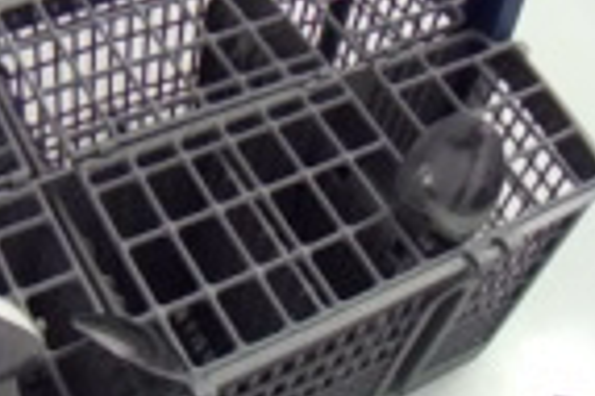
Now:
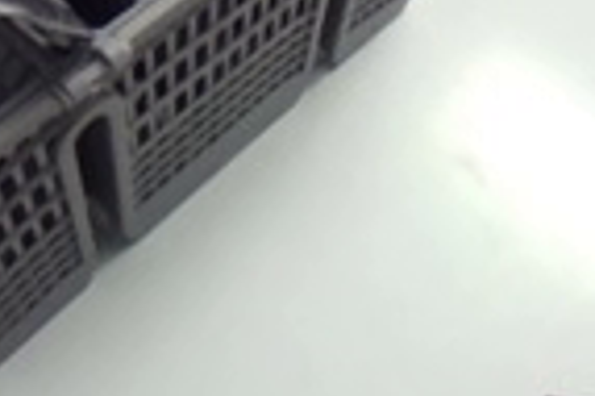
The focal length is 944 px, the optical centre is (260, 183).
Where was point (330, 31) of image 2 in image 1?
[405, 371]
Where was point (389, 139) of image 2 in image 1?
out of view
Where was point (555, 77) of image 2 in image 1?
out of view
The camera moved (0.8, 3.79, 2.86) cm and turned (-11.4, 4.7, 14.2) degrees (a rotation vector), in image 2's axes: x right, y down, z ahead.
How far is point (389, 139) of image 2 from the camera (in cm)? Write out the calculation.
In image 1: out of view, so can't triangulate
Depth by eye ~ 33.5 cm
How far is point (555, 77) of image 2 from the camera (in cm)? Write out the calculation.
In image 1: out of view, so can't triangulate
Depth by eye ~ 35.4 cm
